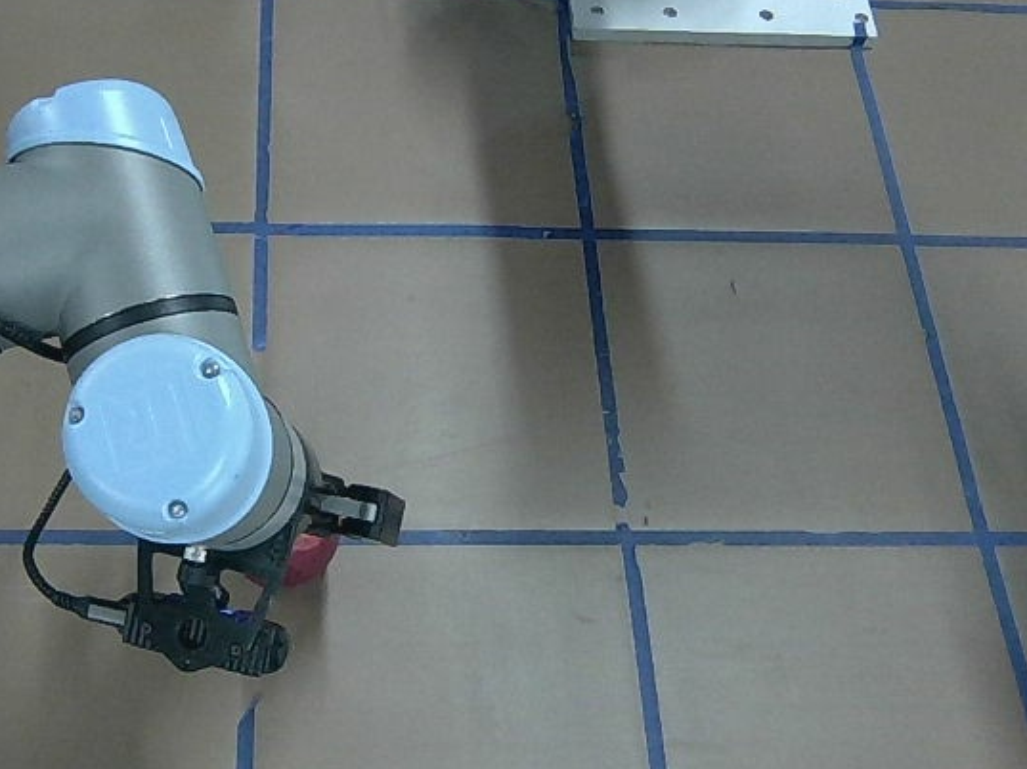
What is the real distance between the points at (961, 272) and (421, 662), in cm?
50.2
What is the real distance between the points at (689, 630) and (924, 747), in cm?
15.2
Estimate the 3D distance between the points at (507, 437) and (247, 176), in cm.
27.8
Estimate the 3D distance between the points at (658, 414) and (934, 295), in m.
0.236
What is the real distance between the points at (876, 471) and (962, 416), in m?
0.077
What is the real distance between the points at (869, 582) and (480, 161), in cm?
40.4
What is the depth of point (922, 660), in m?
0.833
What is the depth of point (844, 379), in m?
0.936
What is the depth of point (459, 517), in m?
0.864
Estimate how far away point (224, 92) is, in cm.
103.1
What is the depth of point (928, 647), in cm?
83.6
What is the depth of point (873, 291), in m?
0.970
